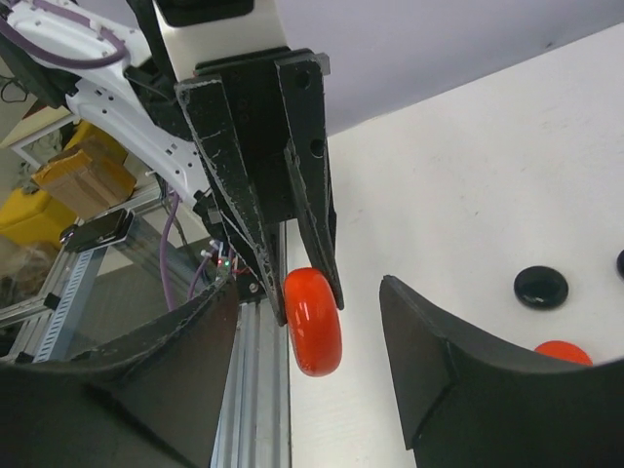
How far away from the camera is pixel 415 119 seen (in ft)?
2.18

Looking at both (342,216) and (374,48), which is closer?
(342,216)

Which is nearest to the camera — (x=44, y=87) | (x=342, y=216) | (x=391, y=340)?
(x=391, y=340)

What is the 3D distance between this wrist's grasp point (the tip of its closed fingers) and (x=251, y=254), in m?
0.08

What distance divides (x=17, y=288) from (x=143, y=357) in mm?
2511

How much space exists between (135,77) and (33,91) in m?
0.22

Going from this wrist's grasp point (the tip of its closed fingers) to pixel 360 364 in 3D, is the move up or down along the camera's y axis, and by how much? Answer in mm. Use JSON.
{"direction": "down", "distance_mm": 127}

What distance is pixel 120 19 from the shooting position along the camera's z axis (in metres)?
0.62

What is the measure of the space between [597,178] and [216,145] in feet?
1.56

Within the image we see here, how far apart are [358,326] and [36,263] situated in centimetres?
228.5

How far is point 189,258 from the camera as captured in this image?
683 millimetres

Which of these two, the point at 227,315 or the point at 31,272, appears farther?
the point at 31,272

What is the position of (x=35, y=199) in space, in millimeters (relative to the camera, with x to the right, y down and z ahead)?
(-1556, -209, 2101)

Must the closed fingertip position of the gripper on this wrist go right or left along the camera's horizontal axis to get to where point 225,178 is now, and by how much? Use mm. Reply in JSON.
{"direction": "left", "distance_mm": 41}

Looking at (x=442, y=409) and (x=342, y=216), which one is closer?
(x=442, y=409)

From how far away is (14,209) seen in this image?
213.8cm

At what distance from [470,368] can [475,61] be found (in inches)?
31.95

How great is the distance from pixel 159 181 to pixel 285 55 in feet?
2.35

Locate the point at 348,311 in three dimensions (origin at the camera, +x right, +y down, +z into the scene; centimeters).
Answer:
(4.4, 9.4, 47.8)

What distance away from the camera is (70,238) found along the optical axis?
0.84 m

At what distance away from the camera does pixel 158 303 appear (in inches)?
25.54

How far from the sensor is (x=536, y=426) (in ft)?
0.17

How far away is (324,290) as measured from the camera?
6.68 inches

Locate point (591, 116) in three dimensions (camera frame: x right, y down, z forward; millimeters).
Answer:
(381, -165, 515)

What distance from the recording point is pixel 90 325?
68.8 cm

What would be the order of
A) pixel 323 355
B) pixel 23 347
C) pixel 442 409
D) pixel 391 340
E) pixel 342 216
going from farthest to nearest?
pixel 23 347, pixel 342 216, pixel 323 355, pixel 391 340, pixel 442 409

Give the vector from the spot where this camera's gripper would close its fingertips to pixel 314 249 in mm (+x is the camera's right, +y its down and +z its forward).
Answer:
(2, -11, 41)
